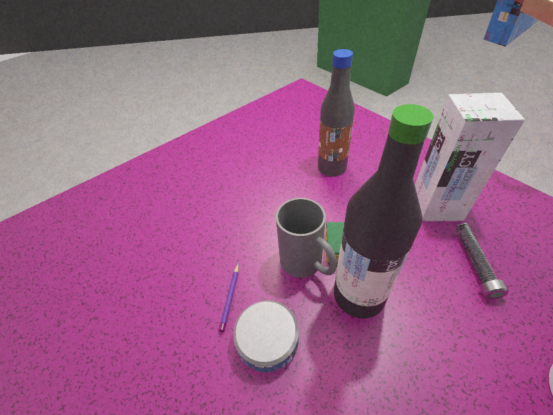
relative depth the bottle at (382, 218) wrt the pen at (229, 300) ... -16.8 cm
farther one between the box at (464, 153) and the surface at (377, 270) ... the box at (464, 153)
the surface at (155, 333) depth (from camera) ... 44.5 cm
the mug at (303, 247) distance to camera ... 42.8 cm
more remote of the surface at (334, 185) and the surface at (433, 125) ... the surface at (433, 125)
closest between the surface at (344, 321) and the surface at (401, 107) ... the surface at (401, 107)
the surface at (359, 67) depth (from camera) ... 256.2 cm
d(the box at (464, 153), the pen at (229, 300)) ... 39.5 cm
